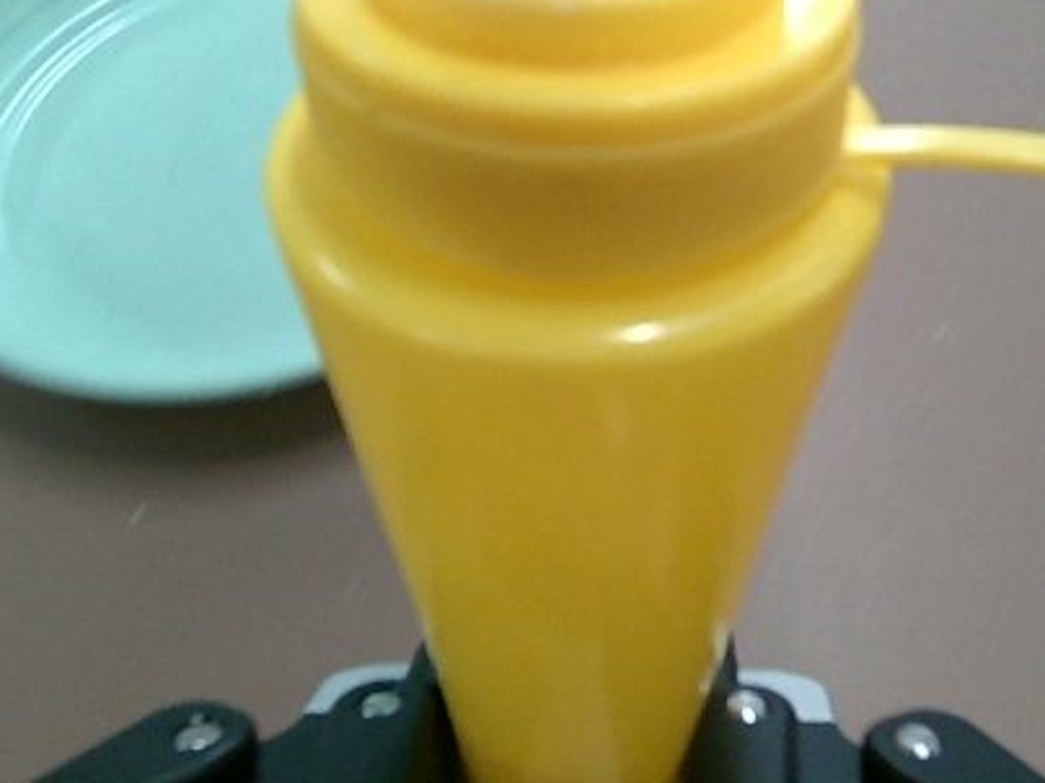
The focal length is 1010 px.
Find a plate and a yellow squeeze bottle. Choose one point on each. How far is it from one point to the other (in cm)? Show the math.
Plate: at (71, 223), depth ≈ 28.2 cm
Yellow squeeze bottle: at (578, 223), depth ≈ 7.1 cm
Gap across the image ≈ 16.2 cm
Depth gap = 28.2 − 7.1 = 21.1 cm
Total distance = √(gap across the image² + depth gap²) = √(16.2² + 21.1²) = 26.6 cm
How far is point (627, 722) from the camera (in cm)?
10.5
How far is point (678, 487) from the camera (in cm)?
8.3
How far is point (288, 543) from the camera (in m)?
0.239
